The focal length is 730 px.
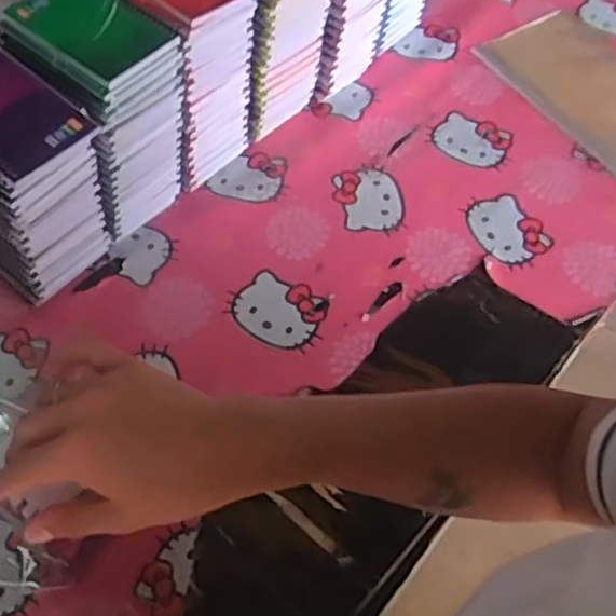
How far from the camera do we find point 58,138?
1.716 feet

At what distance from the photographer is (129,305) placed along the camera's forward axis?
672 mm

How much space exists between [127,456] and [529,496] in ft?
0.77

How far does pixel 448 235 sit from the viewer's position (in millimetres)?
780

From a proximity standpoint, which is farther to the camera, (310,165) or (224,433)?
(310,165)

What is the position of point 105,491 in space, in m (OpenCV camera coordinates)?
(-0.102, 0.092, 0.360)

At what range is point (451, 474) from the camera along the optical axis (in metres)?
0.43

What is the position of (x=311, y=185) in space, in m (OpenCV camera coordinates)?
(0.002, -0.132, 0.786)

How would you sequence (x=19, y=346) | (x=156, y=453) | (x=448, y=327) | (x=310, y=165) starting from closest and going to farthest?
(x=156, y=453)
(x=19, y=346)
(x=448, y=327)
(x=310, y=165)

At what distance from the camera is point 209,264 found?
0.71m

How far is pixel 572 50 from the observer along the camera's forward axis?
1.00 meters

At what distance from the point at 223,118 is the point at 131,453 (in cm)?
45.9

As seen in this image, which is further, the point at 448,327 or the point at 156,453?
the point at 448,327

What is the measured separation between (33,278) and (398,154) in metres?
0.42

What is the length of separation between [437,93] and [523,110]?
102 mm

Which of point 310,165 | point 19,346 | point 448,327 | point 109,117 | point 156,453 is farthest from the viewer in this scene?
point 310,165

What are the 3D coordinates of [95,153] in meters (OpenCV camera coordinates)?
(-0.179, -0.130, 0.594)

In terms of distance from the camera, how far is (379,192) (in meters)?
0.80

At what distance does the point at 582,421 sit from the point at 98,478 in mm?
279

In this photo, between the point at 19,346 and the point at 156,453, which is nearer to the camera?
the point at 156,453

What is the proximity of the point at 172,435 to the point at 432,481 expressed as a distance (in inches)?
6.05

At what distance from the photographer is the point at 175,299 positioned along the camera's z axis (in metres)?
0.68

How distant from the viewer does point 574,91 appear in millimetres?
948
